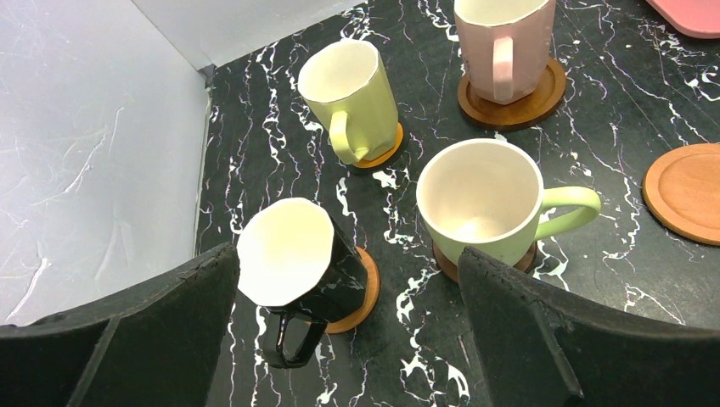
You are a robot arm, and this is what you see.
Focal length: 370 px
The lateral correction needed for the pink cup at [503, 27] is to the right.
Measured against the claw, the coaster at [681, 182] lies right.
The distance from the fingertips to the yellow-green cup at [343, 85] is 244 mm.
